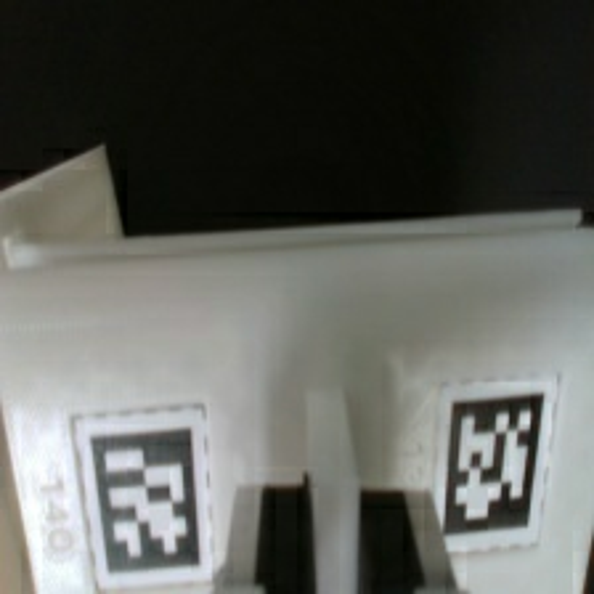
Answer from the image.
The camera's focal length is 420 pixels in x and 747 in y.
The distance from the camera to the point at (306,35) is 0.13 m.
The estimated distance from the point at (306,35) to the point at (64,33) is 0.07 m.
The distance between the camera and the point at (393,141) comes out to 0.14 m.
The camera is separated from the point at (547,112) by 0.14 m.
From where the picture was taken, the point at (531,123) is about 0.14 m away.
